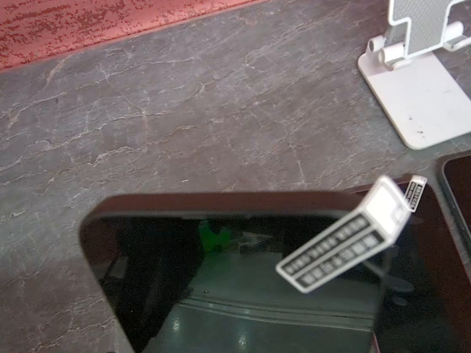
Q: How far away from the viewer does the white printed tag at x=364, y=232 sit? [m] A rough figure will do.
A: Looks like 0.05 m.
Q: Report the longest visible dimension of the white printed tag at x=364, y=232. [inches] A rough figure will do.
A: About 1 in.
